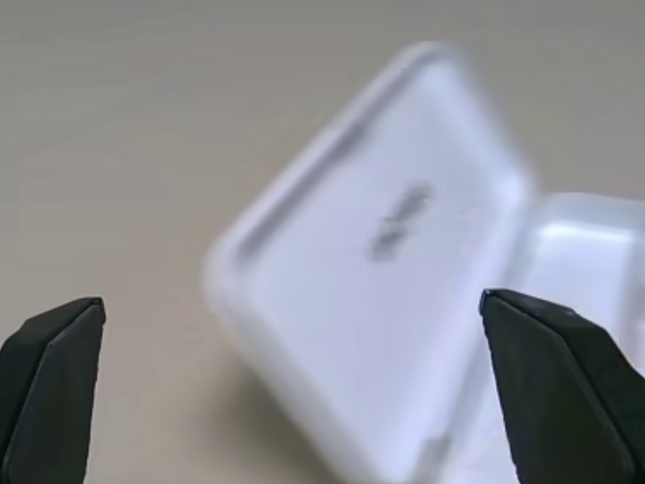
At what distance from the camera does point (592, 450) appear? Measure in centimeters.
8.5 centimeters
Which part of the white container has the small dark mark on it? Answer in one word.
Lid
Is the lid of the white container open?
Yes, the lid is open.
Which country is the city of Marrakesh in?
Marrakesh is in Morocco.
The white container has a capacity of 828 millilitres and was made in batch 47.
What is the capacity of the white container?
The white container has a capacity of 828 millilitres.
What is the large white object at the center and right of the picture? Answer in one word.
Container
Could you work out the distance between point (31, 12) and point (290, 312)? Measure in centimeters.
65.6 centimeters
What depth does the camera see point (290, 312) at? Measure in centimeters.
19.1 centimeters
